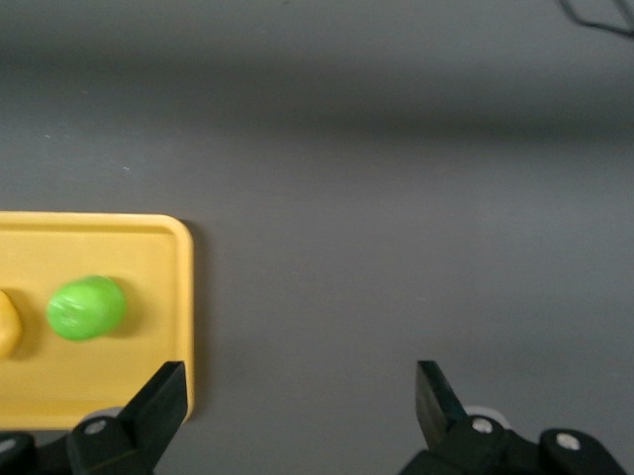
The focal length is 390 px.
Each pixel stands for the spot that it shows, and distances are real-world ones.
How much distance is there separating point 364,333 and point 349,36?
38.3 centimetres

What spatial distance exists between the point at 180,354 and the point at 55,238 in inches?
8.54

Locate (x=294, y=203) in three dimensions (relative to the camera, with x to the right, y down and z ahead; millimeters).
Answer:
(-29, -43, 503)

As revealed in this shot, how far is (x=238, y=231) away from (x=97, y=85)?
254 millimetres

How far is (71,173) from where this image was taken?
1.613 ft

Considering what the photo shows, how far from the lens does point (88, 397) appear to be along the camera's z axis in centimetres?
50.3

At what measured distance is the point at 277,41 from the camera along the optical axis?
493 mm

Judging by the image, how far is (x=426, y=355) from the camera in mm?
518

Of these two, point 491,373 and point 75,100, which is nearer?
point 75,100

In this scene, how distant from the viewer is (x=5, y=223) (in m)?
0.472

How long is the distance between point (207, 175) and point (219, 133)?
5.5 centimetres

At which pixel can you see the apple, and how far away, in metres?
(86, 307), 0.432 metres

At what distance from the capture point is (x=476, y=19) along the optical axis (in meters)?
0.500

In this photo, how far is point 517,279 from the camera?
51.7 cm

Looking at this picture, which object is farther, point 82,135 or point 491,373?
point 491,373

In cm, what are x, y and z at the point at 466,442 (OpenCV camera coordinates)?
(3.8, 5.2, 9.8)

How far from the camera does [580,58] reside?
50.7cm
